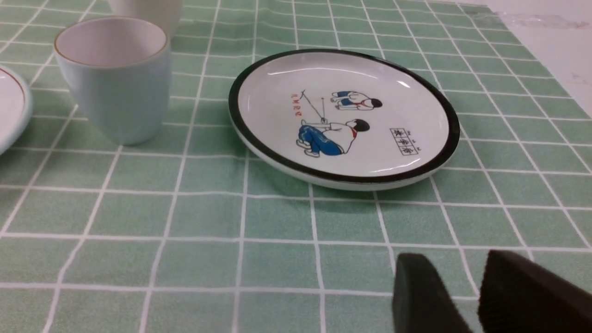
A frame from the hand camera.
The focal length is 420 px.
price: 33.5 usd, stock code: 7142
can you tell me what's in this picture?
a white plate with cartoon figures and a dark rim sits on a green surface with white grid lines, near some white cups, with dark gripper fingers at the bottom right.

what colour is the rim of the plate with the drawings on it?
black

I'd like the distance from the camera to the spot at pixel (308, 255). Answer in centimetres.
26.8 cm

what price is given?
33.5 usd

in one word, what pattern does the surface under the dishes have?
checkered

